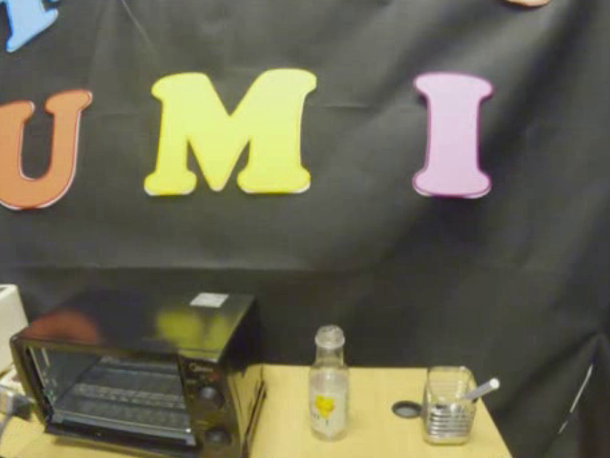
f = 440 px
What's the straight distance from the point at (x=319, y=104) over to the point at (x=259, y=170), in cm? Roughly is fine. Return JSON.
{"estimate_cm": 20}
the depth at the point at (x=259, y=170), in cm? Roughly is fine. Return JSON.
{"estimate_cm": 88}
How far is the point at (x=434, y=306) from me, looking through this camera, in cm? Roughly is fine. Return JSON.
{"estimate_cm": 87}
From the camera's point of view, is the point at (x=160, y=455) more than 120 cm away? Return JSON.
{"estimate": false}
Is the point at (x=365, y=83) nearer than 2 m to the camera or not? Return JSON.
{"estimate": true}
